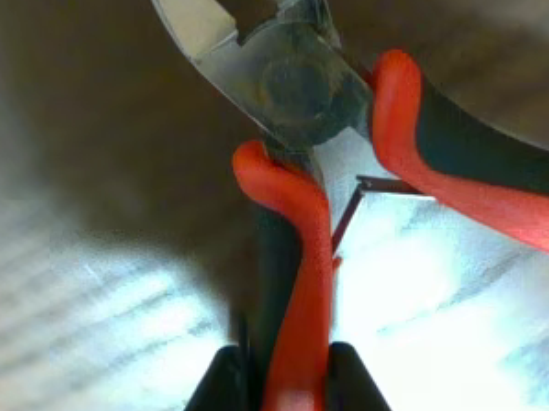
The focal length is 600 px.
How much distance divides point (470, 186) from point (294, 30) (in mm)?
31

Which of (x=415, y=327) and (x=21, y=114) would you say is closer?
(x=21, y=114)

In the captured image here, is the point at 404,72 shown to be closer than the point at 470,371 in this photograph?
Yes

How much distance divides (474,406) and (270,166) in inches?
2.57

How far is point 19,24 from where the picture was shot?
7.7 centimetres

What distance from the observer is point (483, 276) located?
9.9 cm

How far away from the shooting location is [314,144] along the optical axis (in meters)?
0.083

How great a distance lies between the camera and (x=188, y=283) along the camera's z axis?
0.098 meters

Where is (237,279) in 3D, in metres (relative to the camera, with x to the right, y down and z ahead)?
(-0.006, 0.012, 0.098)

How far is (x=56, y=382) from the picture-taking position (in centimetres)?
10.8

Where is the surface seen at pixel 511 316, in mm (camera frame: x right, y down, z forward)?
(41, 19, 103)

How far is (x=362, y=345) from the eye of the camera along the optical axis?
0.105m

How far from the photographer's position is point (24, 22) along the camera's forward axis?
7.7cm

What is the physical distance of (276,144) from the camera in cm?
8.3

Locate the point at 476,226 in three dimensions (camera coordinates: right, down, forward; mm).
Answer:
(32, 3, 94)

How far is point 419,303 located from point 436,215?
0.017 metres

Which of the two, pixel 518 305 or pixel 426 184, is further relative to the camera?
pixel 518 305

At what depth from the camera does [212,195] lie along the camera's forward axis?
0.296 ft

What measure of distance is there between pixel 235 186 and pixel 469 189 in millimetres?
33

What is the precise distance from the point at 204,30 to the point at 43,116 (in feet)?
0.087
